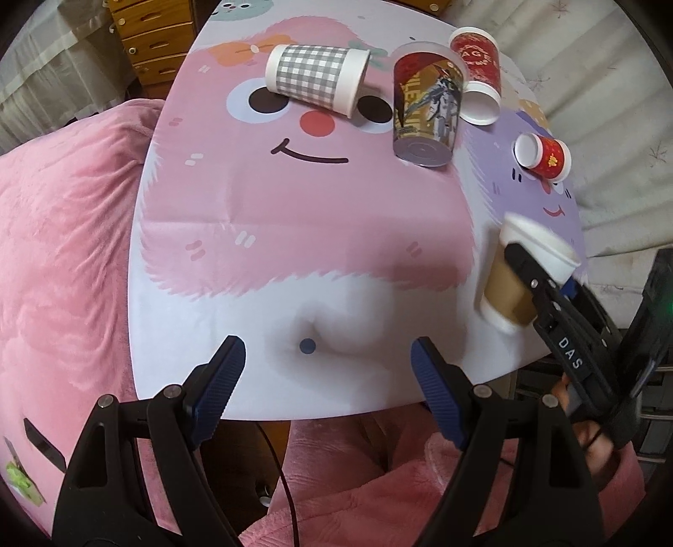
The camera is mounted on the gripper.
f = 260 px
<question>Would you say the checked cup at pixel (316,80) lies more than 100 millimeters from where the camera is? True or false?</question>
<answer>True.</answer>
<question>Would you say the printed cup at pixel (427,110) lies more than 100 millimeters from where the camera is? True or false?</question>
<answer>True.</answer>
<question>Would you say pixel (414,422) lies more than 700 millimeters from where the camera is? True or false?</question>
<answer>False.</answer>
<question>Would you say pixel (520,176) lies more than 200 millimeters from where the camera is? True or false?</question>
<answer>True.</answer>
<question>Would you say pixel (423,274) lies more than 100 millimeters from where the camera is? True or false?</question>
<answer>True.</answer>
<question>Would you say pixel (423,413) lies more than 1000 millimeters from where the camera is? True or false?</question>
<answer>False.</answer>
